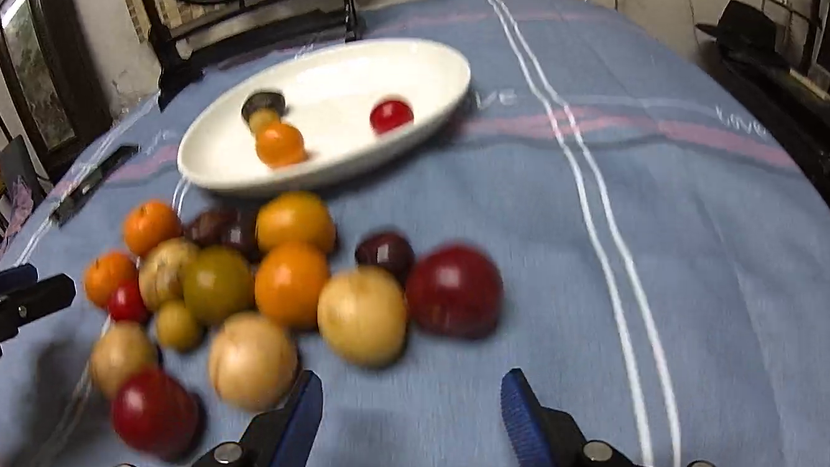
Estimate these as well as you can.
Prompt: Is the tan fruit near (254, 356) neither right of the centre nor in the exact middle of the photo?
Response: Yes

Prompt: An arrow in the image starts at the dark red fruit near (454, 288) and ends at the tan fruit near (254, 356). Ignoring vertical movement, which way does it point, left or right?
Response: Left

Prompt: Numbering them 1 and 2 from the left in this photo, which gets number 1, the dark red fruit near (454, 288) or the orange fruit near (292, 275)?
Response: The orange fruit

